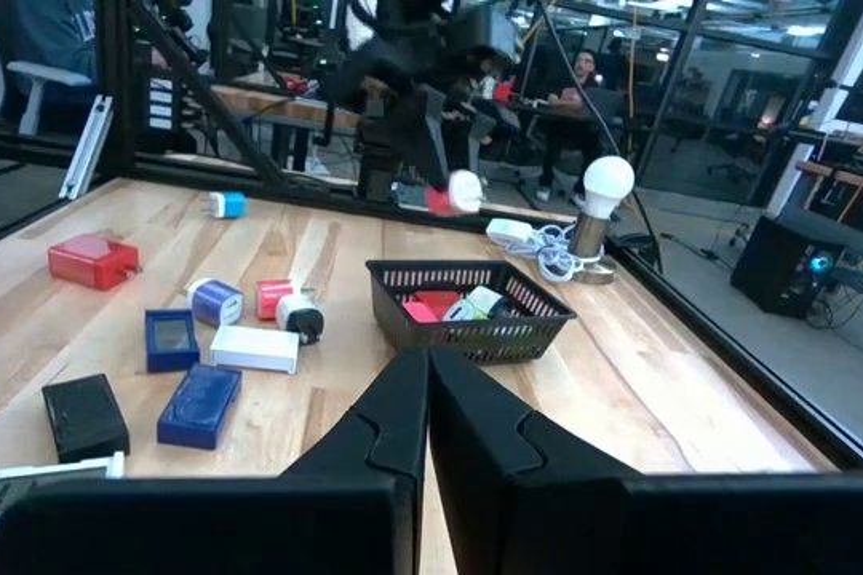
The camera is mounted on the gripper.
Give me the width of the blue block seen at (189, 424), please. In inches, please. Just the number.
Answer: 1.3
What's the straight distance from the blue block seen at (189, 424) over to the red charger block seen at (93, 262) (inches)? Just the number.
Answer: 8.5
